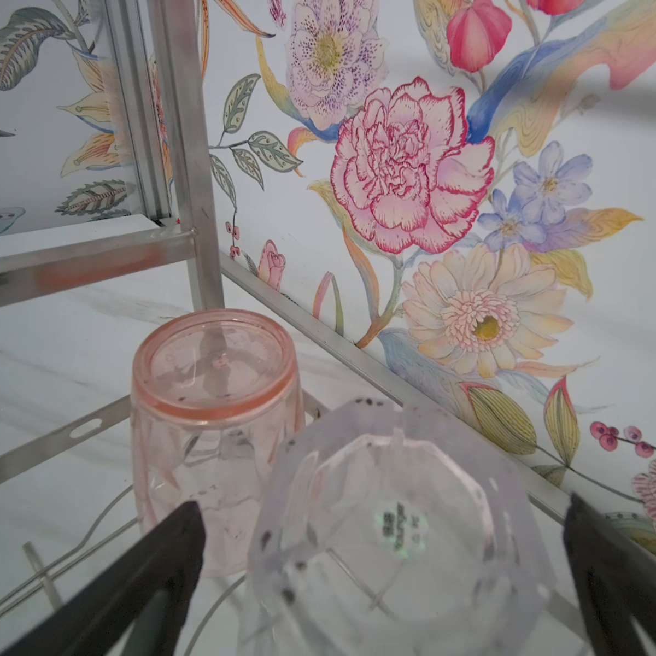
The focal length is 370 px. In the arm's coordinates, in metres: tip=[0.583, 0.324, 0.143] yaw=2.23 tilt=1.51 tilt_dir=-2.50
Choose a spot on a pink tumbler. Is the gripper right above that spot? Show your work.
Pink tumbler: pixel (217, 397)
Going straight down, the gripper lands at: (375, 520)
Error right in the picture ≈ -0.053 m
Error up in the picture ≈ 0.039 m
Picture right, in the arm's axes = (cos(yaw), sin(yaw)) = (cos(2.23), sin(2.23)) = (-0.612, 0.790)
Picture up, in the arm's axes = (-sin(yaw), cos(yaw)) = (-0.790, -0.612)
Move = error right × picture right + error up × picture up = -0.053 × (-0.612, 0.790) + 0.039 × (-0.790, -0.612) = (0.002, -0.066) m
Goal = tip + move = (0.583, 0.324) + (0.002, -0.066) = (0.585, 0.258) m
Length of the move = √(0.002² + (-0.066)²) = 0.066 m
Lined up (within 0.02 m)? 0.066 ≥ 0.02, so no
